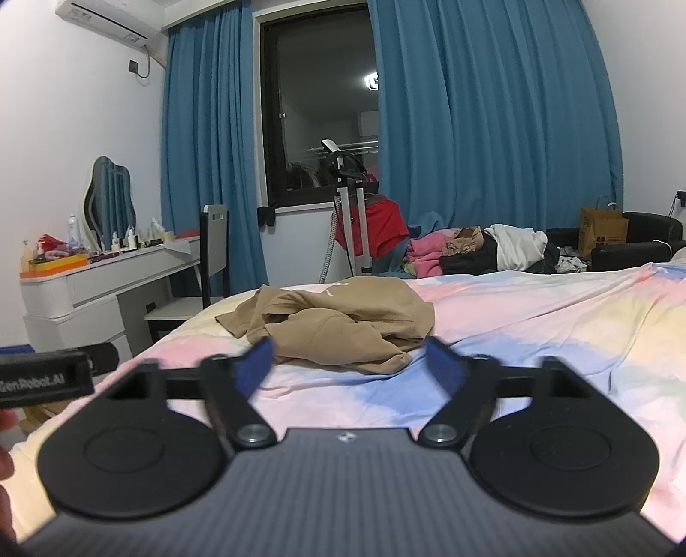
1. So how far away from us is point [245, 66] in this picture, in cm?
I'd estimate 175 cm.
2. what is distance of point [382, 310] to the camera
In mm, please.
I'd estimate 540 mm.
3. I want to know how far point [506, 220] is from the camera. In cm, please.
Point [506, 220] sits about 169 cm away.
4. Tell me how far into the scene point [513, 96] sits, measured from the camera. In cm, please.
About 151 cm.
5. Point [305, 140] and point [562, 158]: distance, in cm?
Looks like 167 cm.
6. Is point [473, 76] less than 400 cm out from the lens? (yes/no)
Yes.
